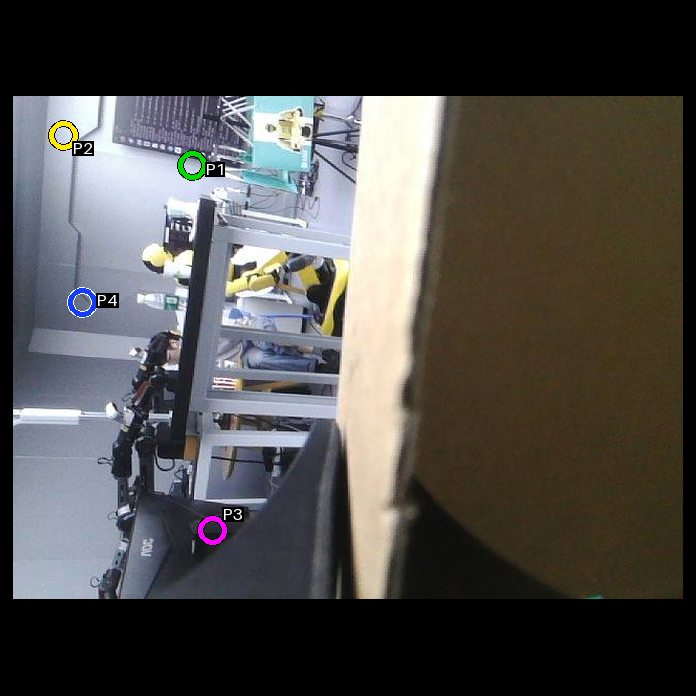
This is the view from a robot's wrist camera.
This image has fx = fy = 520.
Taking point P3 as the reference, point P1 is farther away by 3.6 metres.
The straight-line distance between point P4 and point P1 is 1.8 metres.
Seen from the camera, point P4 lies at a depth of 5.2 metres.
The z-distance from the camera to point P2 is 4.9 metres.
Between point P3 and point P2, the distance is 4.7 metres.
